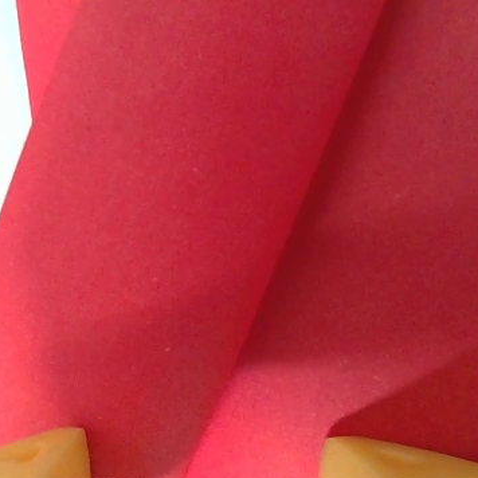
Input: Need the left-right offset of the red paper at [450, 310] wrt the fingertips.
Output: 3.2 centimeters right
